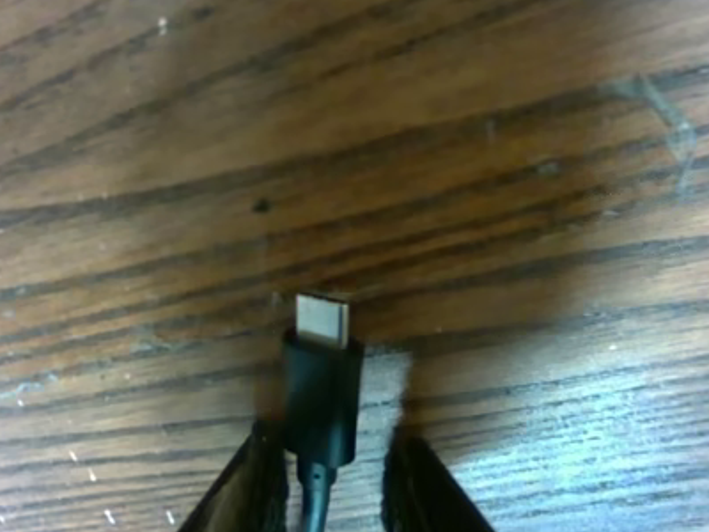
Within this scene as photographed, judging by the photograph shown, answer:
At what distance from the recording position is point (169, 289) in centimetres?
8.9

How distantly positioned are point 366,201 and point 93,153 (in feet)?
0.131

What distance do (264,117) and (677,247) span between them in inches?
2.28

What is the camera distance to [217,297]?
0.089 metres

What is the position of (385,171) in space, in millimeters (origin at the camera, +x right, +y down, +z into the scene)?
(4, -13, 77)

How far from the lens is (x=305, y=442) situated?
9.0cm

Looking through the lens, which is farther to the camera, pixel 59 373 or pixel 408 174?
pixel 59 373

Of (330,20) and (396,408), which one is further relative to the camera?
(396,408)

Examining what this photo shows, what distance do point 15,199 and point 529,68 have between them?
0.076 metres

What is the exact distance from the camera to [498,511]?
99 mm

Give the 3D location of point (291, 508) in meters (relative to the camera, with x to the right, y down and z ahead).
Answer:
(-0.011, 0.043, 0.103)

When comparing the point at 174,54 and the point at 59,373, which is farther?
the point at 59,373

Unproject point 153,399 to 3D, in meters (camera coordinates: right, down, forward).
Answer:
(-0.034, 0.023, 0.099)

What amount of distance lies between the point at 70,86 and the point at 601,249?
0.076m

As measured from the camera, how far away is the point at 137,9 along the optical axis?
0.239 feet

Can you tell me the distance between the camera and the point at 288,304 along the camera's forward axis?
3.45 inches

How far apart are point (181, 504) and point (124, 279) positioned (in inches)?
1.83

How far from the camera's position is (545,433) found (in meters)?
0.091

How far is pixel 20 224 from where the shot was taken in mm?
88

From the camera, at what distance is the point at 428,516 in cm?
6.8

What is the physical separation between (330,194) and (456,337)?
2.9 cm
